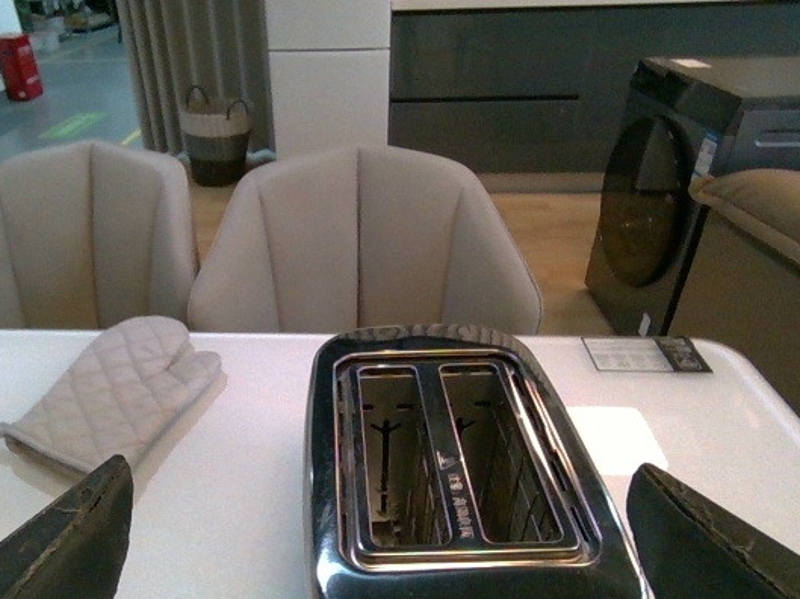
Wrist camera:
The toaster at pixel column 475, row 574, relative to the gripper: left side or right side? -> right
Given the wrist camera frame, should the end effector be moved up or down to point directly at the toaster at pixel column 475, row 574? -> down
Please report the distance between the lens and the toaster at pixel column 475, row 574. -> 260 mm
